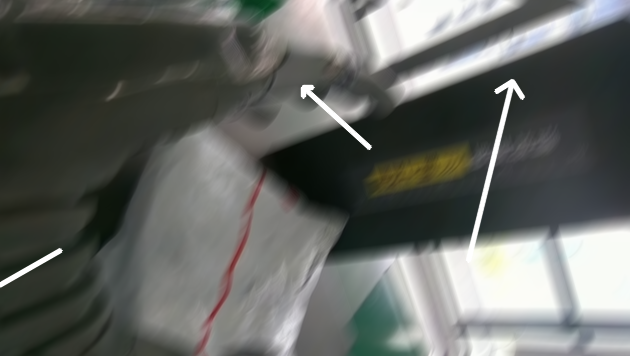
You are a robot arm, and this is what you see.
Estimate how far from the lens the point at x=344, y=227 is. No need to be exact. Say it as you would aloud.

thirty-three centimetres

